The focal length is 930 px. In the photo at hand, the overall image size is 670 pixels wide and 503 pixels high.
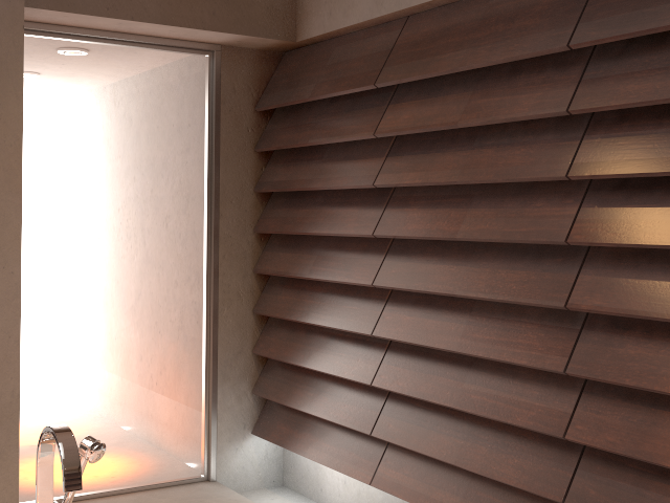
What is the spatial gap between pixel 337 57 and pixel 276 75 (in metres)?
0.51

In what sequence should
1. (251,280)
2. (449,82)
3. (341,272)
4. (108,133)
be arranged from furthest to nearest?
(251,280), (108,133), (341,272), (449,82)

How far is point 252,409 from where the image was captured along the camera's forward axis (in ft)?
14.4

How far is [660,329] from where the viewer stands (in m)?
2.52

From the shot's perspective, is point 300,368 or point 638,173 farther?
point 300,368

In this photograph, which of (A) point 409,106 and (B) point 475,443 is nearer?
(B) point 475,443

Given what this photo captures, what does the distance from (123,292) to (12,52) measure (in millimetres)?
1211

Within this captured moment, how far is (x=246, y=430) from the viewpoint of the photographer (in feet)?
14.4

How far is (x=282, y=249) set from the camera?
4.24 m

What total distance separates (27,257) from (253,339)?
1.11m

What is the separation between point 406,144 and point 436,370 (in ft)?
2.78

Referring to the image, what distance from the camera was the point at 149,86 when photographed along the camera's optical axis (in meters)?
4.08

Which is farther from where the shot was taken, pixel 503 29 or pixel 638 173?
pixel 503 29

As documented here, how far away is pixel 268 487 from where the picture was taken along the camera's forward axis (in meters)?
4.44

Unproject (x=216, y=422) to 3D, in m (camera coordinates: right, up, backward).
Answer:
(-0.54, -0.78, -4.29)

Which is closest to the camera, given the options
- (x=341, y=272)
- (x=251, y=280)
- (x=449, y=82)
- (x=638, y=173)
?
(x=638, y=173)

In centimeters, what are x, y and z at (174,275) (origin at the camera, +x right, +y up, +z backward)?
(-72, -11, -418)

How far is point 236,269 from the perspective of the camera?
14.2ft

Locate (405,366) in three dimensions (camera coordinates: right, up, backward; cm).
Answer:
(26, -42, -344)

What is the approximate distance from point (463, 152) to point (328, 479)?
173 cm

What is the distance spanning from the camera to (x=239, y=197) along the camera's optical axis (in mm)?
4310

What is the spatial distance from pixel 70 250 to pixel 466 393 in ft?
5.96

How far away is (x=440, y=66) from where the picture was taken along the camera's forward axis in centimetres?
318
